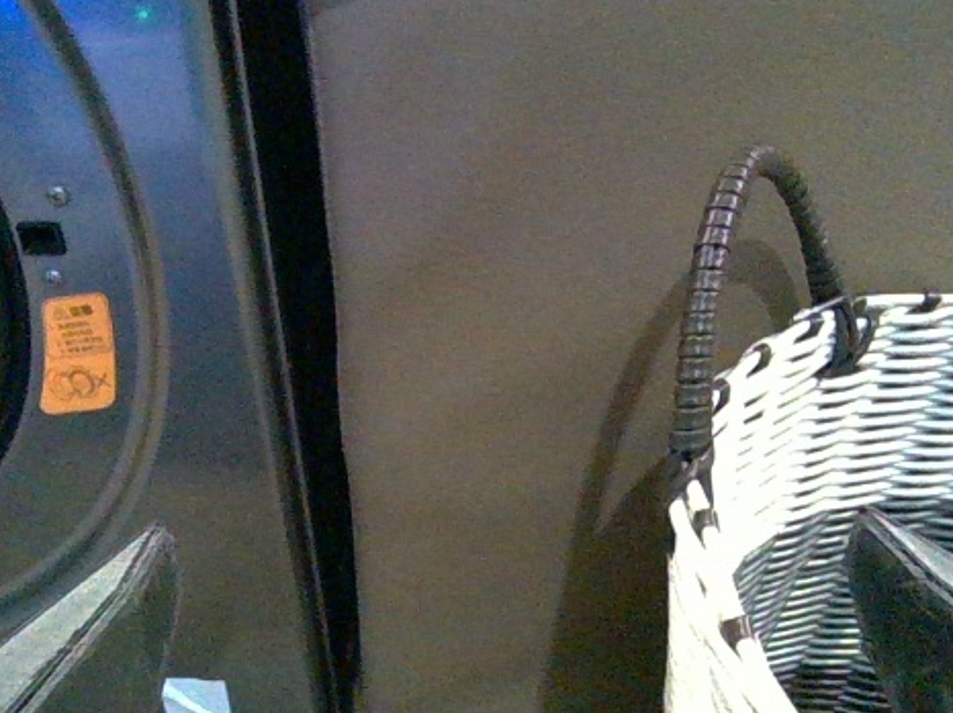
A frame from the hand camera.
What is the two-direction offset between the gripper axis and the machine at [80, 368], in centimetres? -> left 17.6; down 13.2
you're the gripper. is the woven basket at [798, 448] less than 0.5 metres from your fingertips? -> Yes
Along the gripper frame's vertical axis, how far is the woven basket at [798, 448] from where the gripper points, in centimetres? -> down 15.6
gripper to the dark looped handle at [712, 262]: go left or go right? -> right
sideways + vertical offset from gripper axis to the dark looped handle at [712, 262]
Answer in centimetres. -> right 7.9; down 3.0
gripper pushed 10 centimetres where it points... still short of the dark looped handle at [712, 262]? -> Yes
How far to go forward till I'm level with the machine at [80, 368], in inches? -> 10.2
